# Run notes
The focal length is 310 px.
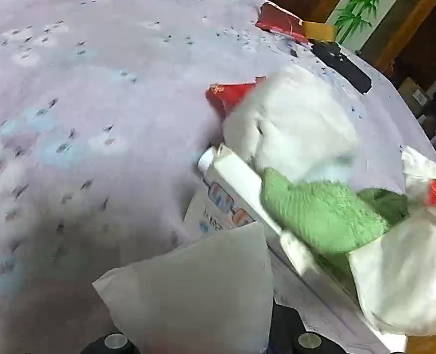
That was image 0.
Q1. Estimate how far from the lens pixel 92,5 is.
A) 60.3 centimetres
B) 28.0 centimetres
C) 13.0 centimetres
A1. B) 28.0 centimetres

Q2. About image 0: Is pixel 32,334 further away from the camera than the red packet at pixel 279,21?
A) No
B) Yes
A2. A) No

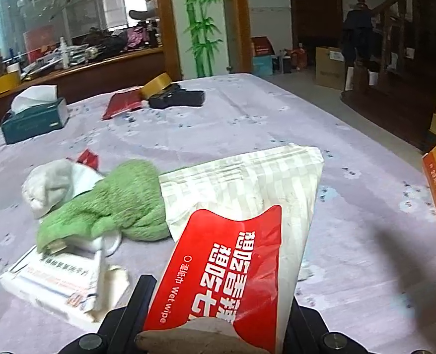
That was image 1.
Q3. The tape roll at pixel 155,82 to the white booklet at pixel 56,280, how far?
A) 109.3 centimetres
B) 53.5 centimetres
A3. B) 53.5 centimetres

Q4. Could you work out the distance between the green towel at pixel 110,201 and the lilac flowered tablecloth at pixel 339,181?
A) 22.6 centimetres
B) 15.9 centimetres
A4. A) 22.6 centimetres

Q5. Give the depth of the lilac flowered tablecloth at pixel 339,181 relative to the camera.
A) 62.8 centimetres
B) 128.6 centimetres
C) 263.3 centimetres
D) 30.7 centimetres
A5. D) 30.7 centimetres

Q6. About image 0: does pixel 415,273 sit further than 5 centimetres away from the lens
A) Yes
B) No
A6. A) Yes

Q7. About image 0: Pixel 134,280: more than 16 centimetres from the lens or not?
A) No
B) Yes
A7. A) No

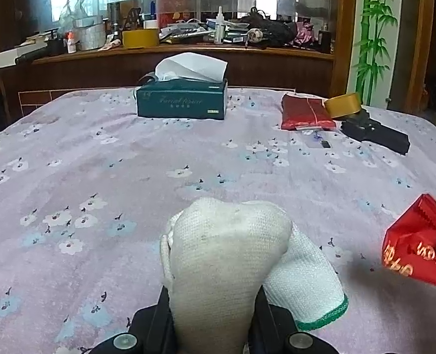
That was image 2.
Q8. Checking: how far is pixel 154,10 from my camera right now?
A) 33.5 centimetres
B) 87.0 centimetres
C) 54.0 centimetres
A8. B) 87.0 centimetres

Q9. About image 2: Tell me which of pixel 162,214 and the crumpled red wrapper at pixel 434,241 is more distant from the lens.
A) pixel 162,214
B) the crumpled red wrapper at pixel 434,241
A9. A) pixel 162,214

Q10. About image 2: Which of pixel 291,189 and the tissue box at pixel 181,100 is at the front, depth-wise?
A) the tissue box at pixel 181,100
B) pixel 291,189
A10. B) pixel 291,189

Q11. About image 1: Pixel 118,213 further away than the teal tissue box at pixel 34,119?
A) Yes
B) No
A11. B) No

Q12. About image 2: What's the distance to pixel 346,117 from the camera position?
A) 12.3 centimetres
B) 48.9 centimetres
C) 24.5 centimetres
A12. B) 48.9 centimetres

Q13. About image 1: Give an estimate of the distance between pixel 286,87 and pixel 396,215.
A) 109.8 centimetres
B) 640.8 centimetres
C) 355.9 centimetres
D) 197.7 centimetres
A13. C) 355.9 centimetres

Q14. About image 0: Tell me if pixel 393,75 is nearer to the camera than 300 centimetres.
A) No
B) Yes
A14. A) No

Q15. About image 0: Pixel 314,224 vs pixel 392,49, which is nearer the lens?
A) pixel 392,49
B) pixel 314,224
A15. B) pixel 314,224

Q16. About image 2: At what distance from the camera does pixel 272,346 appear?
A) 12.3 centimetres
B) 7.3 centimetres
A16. B) 7.3 centimetres

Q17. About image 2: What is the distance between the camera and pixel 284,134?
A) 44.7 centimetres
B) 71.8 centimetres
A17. A) 44.7 centimetres

